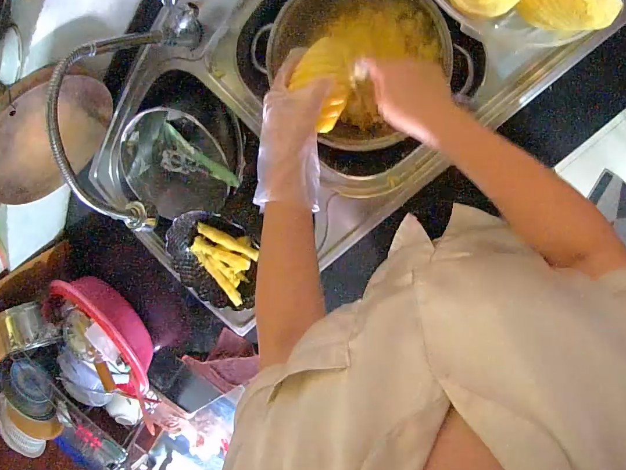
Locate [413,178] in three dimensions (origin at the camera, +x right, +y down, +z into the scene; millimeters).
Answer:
(131, -75, 457)

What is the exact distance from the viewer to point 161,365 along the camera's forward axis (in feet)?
3.331

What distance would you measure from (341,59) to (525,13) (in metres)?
0.231

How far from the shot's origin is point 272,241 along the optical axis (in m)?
0.403

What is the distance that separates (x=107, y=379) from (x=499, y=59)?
1.052 m

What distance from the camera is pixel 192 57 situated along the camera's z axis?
18.66 inches

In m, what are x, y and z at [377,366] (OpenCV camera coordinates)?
(0.041, 0.090, 0.229)

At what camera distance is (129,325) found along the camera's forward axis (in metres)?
0.765

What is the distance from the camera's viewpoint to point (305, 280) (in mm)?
413

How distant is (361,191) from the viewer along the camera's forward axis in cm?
49.8

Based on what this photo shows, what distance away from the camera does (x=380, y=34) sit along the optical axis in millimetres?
475

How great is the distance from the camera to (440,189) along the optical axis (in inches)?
17.36

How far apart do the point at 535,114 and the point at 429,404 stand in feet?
1.153

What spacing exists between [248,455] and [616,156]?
1.378 metres

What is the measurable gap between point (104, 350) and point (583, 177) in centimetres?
152.6

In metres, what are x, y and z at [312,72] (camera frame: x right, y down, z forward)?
(-0.006, -0.200, 0.413)

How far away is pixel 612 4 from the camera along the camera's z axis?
169mm
